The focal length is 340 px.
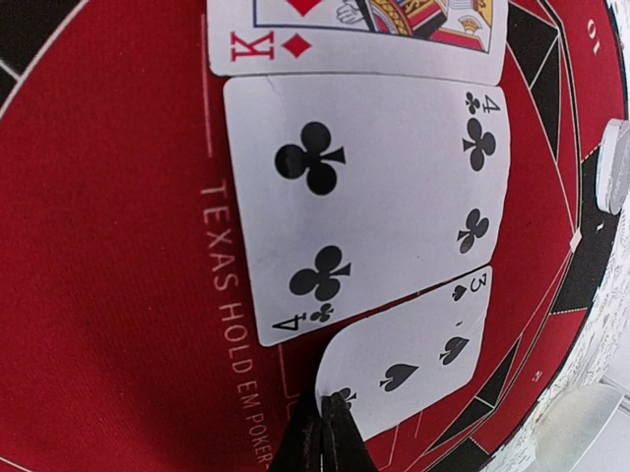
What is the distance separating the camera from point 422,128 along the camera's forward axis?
0.260 feet

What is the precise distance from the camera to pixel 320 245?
0.253ft

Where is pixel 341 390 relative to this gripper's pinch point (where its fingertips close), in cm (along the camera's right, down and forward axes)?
(0.6, -0.3, 0.3)

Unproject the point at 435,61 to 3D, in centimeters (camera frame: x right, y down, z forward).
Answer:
(3.0, -4.4, 7.5)

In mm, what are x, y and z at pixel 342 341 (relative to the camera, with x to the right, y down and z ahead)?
(7, 30, 90)

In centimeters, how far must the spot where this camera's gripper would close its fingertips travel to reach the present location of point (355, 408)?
1.7

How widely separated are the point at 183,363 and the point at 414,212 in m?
0.070

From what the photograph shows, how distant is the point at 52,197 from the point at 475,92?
0.351ft

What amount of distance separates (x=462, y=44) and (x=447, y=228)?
5.4 cm

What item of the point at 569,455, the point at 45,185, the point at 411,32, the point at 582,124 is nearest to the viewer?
the point at 45,185

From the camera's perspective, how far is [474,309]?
11.4cm

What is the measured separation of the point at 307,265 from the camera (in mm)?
77

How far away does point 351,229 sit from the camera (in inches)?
3.13

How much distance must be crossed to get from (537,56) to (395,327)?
11.1 centimetres

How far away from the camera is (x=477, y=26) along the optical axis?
0.251 feet

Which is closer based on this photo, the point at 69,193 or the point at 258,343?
the point at 69,193

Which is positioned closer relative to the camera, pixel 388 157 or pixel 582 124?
pixel 388 157

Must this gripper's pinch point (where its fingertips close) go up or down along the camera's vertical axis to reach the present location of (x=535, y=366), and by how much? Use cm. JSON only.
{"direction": "down", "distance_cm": 3.4}

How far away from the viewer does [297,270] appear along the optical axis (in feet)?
0.251

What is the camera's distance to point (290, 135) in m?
0.066

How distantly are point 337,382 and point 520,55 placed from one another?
124mm

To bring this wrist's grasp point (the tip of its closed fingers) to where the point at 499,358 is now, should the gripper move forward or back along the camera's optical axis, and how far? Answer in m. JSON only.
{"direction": "forward", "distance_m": 0.048}

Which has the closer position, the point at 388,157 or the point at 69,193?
the point at 69,193

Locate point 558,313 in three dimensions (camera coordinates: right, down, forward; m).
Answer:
(0.148, 0.049, 0.165)

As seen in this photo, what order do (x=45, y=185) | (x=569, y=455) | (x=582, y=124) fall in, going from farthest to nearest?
1. (x=569, y=455)
2. (x=582, y=124)
3. (x=45, y=185)

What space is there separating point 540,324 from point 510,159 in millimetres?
111

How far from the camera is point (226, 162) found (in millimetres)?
63
